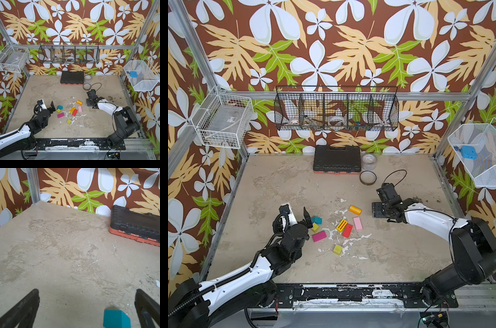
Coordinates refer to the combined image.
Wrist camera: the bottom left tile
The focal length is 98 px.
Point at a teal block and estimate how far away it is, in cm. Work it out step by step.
Pixel: (115, 318)
Endpoints: (103, 318), (130, 318)
Size in pixels = 130 - 103 = 27 px
Physical size ≈ 5.5 cm
Distance = focal length * physical size / size in pixels = 98 * 5.5 / 27 = 20.0 cm
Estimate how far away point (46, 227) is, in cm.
39.7
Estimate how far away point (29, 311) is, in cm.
8.0
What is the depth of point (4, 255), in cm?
28.2
